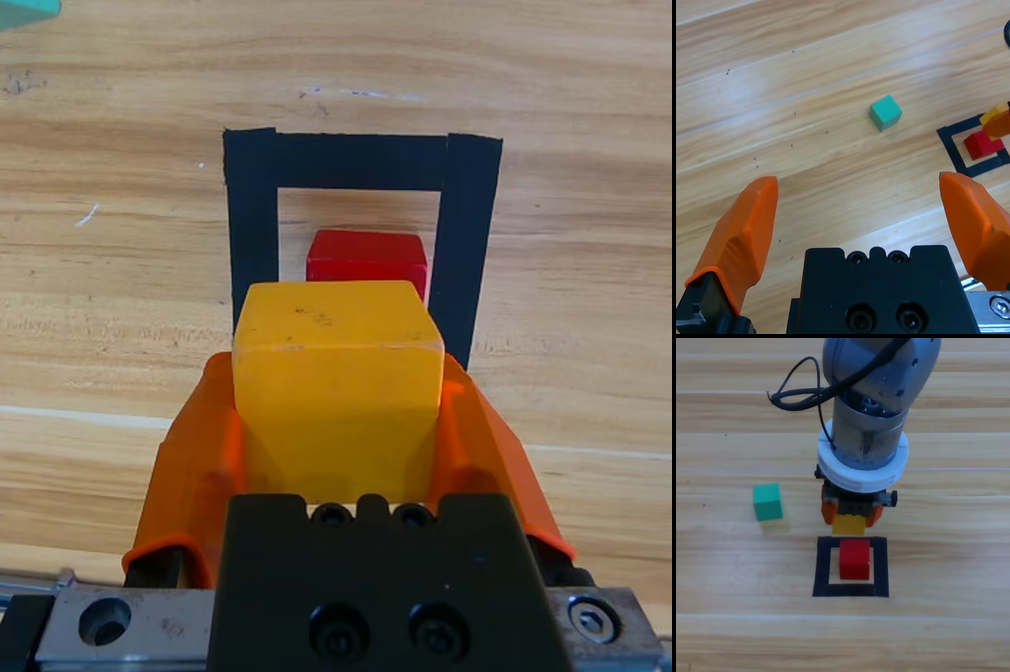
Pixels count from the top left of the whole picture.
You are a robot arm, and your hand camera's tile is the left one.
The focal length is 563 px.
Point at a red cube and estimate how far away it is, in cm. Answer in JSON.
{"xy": [369, 256], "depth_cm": 18.5}
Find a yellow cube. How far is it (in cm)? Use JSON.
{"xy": [337, 381], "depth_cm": 11.5}
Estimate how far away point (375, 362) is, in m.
0.114
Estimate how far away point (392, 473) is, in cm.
12.5
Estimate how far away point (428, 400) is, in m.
0.118
